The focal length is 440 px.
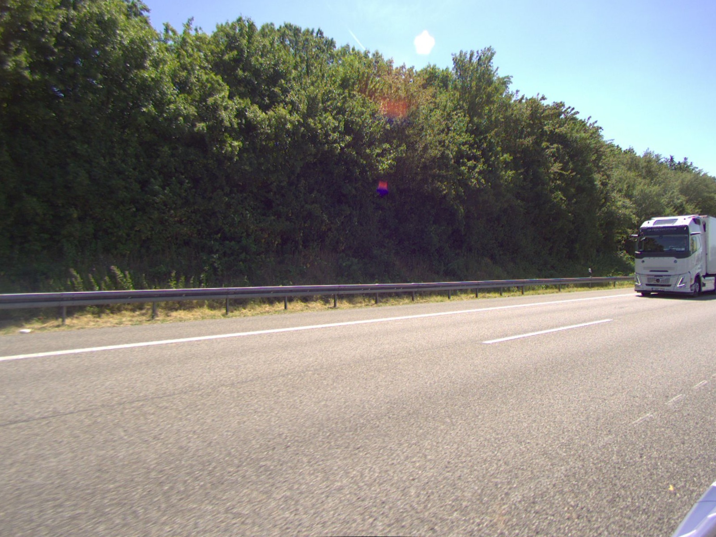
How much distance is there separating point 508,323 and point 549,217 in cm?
2534

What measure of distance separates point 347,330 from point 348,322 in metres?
1.20

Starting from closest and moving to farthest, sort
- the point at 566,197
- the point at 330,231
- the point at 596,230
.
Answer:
the point at 330,231, the point at 566,197, the point at 596,230

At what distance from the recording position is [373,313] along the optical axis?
13.0 m

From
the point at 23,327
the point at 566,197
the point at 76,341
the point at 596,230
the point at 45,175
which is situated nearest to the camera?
the point at 76,341

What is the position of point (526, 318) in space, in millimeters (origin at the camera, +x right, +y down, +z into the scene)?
(4534, 1290, 11796)

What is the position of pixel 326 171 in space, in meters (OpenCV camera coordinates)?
(-1.44, -4.28, 20.31)

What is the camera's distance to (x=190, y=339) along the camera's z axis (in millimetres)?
8667

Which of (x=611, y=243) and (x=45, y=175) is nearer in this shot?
(x=45, y=175)

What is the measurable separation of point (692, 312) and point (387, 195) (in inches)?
556

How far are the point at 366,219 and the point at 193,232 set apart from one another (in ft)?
26.5

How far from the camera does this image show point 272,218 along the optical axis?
18.1 metres

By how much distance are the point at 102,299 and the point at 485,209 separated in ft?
75.6

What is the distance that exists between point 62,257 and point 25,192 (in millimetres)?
2161

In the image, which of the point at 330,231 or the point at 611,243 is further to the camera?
the point at 611,243

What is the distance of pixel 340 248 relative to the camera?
20.9 metres

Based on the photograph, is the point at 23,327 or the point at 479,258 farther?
the point at 479,258

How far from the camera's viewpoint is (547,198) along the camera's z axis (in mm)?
32151

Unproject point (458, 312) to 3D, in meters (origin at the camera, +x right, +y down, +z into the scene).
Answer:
(2.99, 1.27, 13.18)

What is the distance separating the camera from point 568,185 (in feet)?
115

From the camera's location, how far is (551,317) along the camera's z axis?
11.9 meters

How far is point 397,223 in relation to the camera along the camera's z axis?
23486 millimetres

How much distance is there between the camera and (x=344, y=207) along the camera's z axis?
65.6 ft
